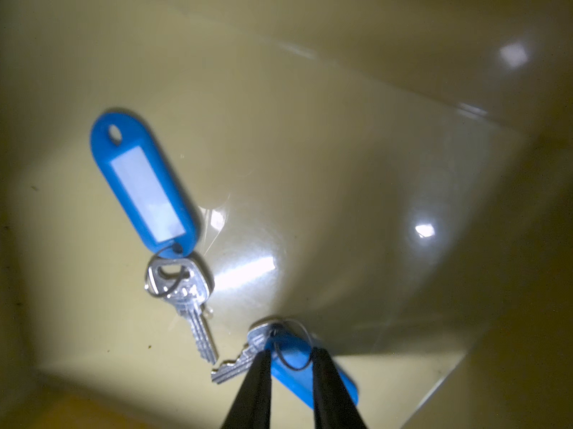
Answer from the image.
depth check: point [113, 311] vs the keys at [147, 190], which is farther point [113, 311]
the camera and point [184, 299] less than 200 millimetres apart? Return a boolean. true
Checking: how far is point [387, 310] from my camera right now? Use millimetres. 87 millimetres
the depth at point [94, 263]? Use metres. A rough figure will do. 0.11 metres
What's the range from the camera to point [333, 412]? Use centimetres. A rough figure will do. 6 centimetres
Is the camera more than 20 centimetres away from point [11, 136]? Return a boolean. false
